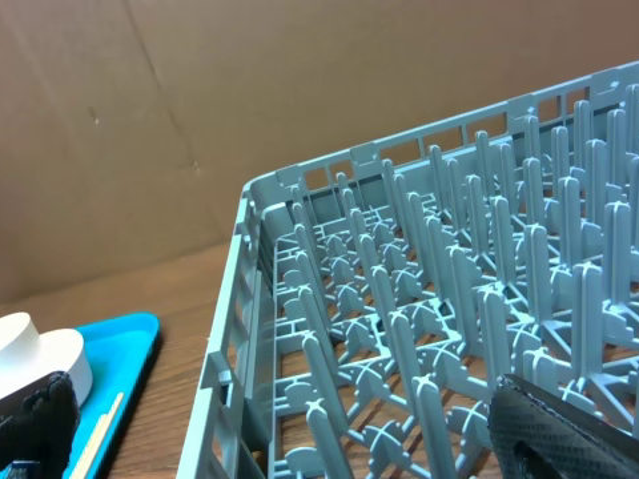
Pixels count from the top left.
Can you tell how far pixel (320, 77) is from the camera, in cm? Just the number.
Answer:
54.2
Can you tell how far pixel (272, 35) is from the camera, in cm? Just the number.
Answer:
51.6
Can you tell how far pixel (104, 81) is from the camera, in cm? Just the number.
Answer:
52.6
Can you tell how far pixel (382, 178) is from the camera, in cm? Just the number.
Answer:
53.8
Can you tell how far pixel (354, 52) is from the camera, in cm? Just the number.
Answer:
53.2
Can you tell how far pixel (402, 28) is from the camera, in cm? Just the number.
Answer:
52.3
